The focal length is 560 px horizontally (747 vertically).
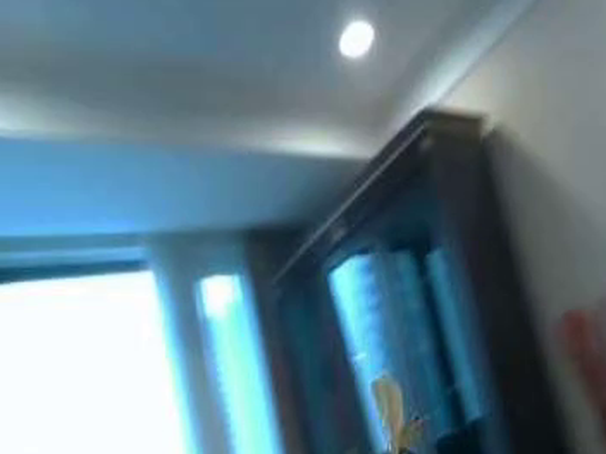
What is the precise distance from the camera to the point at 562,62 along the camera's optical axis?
2.13 m

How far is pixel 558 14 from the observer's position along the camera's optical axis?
2.15m

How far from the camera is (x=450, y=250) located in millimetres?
2098

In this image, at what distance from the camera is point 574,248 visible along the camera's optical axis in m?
2.09

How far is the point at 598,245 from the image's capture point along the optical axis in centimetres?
200.7

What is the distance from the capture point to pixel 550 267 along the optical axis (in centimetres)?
218.8

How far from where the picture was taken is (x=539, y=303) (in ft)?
7.28

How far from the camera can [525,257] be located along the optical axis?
2.28m

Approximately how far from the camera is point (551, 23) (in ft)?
7.13

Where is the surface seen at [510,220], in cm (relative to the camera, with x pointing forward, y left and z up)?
(232.0, -89.3, 2.1)

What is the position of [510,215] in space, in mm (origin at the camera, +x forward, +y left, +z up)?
(2329, -896, 38)
